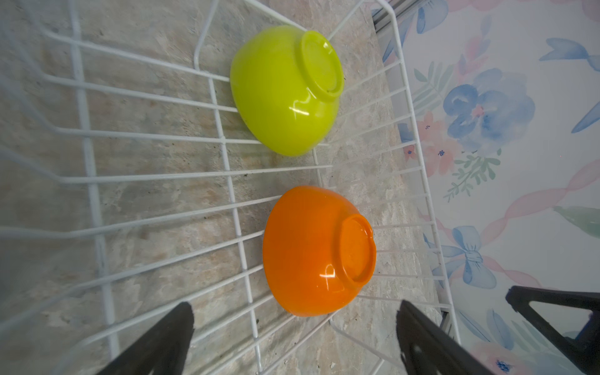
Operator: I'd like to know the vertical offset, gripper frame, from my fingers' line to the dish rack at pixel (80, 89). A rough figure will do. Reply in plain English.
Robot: The TCP, moving up or down in the tool frame to center on the dish rack, needs to go 83 mm up.
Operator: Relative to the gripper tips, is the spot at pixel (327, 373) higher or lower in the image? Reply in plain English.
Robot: In the image, the spot at pixel (327, 373) appears lower than the gripper tips.
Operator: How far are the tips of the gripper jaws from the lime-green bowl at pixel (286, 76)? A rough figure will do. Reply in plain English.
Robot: The distance from the fingertips to the lime-green bowl at pixel (286, 76) is 150 mm.
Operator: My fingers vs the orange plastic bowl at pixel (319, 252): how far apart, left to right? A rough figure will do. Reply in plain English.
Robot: The sideways correction needed to align the end effector with the orange plastic bowl at pixel (319, 252) is 20 mm to the right.
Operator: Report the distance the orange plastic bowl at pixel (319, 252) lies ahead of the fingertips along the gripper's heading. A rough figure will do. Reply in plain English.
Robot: The orange plastic bowl at pixel (319, 252) lies ahead of the gripper tips, along the gripper axis, by 60 mm.
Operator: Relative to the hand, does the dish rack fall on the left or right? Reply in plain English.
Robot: For alignment with the dish rack, the direction of travel is left.
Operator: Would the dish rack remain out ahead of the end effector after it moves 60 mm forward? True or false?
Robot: True.
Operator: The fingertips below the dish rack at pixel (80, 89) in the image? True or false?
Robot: True.
